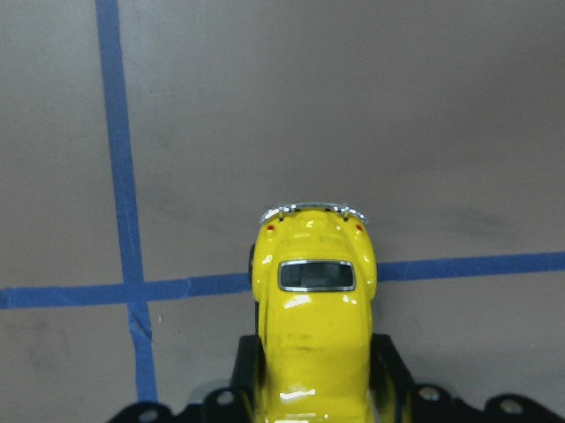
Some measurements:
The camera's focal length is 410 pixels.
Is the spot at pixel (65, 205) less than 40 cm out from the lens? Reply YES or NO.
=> YES
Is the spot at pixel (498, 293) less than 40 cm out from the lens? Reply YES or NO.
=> YES
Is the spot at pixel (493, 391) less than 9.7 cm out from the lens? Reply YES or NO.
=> NO
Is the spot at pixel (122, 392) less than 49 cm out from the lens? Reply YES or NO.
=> YES
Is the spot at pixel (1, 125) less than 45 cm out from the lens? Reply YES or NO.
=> YES
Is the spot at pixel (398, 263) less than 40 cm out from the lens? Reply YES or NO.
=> YES
